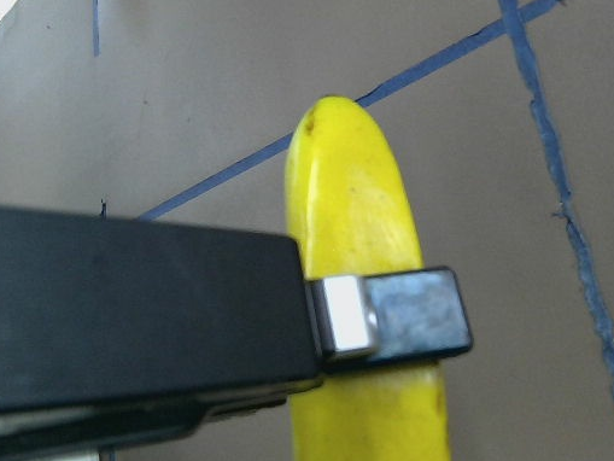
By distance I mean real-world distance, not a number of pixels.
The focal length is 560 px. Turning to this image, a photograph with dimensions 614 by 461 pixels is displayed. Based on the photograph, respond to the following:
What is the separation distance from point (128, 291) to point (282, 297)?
0.082 ft

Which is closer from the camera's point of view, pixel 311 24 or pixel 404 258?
pixel 404 258

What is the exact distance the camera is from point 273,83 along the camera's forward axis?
1.347ft

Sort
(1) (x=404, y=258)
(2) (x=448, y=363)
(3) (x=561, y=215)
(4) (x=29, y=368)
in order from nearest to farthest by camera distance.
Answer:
1. (4) (x=29, y=368)
2. (1) (x=404, y=258)
3. (3) (x=561, y=215)
4. (2) (x=448, y=363)

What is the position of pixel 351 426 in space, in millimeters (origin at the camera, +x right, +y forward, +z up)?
(9, 114, -40)

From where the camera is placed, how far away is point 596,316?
249 mm

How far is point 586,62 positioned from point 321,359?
24.3 centimetres

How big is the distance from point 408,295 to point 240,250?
37mm

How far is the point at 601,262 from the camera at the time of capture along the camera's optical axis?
0.825 ft

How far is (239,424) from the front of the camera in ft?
1.25

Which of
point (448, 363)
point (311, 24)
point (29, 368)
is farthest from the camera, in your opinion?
point (311, 24)

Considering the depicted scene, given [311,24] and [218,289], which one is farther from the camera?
[311,24]

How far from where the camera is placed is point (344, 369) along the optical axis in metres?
0.10

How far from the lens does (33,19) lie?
28.08 inches

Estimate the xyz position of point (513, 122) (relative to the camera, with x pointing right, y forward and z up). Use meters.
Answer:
(0.107, 0.289, 0.056)

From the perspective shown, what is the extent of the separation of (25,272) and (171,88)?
0.45 m

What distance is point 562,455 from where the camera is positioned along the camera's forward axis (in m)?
0.25

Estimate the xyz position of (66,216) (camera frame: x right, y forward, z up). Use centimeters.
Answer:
(-3.4, 7.9, 0.2)

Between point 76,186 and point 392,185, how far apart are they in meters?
0.51

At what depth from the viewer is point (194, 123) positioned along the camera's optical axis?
0.46m

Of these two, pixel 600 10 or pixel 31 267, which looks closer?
pixel 31 267

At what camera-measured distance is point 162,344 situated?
0.259 ft
